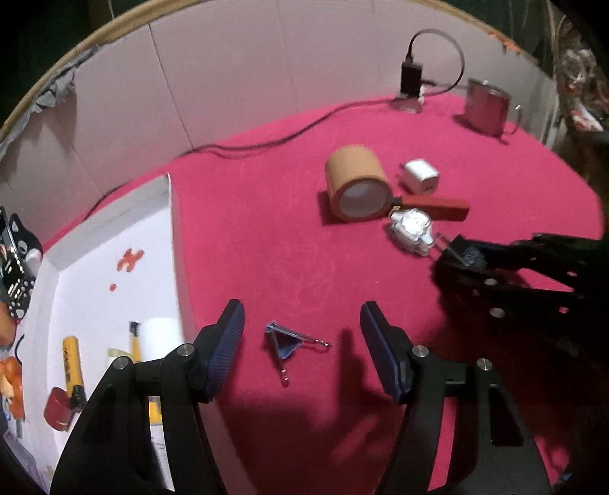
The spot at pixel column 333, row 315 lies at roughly 15.1 centimeters from the camera.
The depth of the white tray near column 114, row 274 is 19.5 centimeters.
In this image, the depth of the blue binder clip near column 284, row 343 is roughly 12.0 centimeters.
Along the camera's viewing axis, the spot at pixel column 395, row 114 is 33.9 centimeters out.
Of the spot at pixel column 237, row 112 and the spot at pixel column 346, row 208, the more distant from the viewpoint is the spot at pixel column 237, row 112.
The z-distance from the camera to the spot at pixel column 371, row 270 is 16.8 centimeters.
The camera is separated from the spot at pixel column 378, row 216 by 19.4 centimeters.
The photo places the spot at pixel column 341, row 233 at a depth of 19.3 centimeters.
